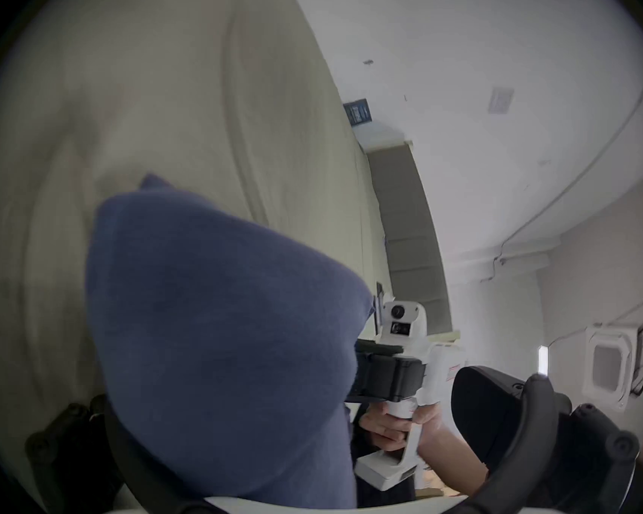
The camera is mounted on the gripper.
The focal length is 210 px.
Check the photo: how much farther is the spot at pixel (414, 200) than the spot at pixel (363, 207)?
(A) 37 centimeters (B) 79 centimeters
A

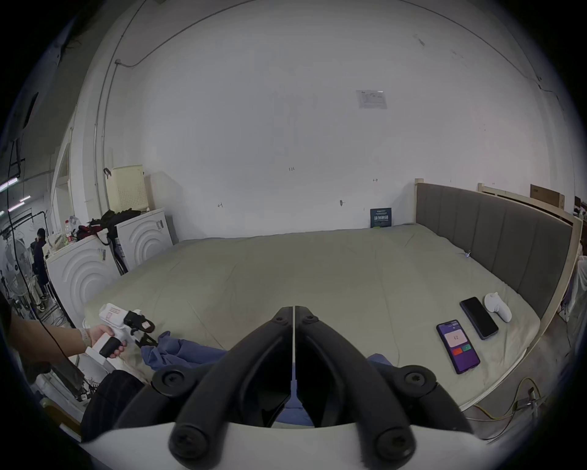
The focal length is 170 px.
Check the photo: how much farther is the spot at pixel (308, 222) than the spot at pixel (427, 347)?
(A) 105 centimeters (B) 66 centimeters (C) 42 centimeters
A

